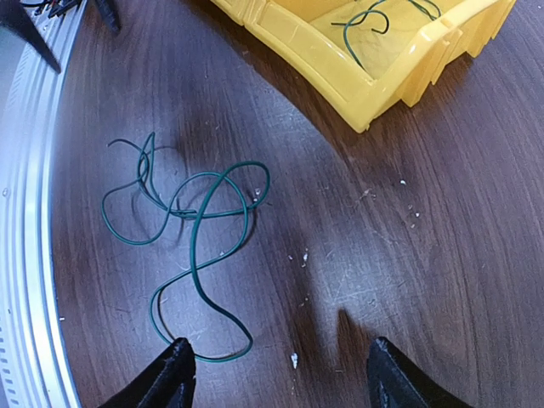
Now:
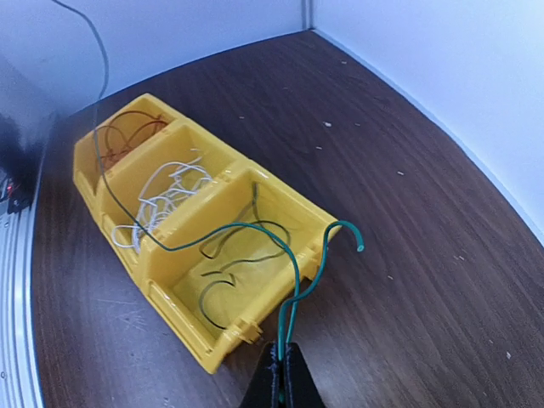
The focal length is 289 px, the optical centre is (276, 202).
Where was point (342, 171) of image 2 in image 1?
out of view
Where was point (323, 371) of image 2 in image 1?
[498, 172]
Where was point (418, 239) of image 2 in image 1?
out of view
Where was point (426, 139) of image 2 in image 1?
out of view
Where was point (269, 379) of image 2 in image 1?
on the gripper
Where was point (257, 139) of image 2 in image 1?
out of view
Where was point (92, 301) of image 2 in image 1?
[153, 66]
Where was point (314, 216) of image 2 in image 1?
out of view
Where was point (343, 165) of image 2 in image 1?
out of view
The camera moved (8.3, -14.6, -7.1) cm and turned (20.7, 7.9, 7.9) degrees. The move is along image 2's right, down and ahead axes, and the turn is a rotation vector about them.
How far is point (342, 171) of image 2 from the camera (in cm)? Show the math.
Same point in image 1: out of view, so can't triangulate
Depth: about 38.6 cm
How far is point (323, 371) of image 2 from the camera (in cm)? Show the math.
Same point in image 1: (498, 172)
Lens distortion: too large to triangulate
Depth: about 24.8 cm
